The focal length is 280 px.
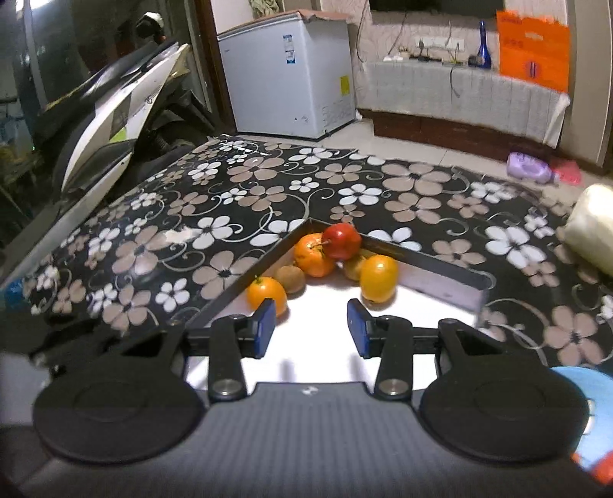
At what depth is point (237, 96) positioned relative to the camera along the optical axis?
1969 mm

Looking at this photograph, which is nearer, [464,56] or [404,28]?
[464,56]

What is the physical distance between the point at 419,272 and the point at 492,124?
152.0cm

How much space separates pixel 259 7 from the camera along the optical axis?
177.5 cm

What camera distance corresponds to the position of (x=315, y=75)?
1.580 meters

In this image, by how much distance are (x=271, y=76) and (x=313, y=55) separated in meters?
0.341

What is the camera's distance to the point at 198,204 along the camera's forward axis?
41.5 cm

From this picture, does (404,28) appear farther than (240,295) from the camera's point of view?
Yes

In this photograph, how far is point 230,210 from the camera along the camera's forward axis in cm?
38.7

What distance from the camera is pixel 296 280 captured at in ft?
0.801

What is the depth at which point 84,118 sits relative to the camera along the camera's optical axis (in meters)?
0.729

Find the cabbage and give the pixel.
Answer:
(592,234)

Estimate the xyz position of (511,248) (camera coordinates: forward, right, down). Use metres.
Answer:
(0.256, 0.218, 0.014)

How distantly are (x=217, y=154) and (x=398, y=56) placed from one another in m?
1.700

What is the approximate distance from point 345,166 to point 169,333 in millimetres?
414

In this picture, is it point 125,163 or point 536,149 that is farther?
point 536,149

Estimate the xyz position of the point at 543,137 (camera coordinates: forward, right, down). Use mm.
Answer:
(1081, 1253, -530)

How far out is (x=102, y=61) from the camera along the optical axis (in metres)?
1.662
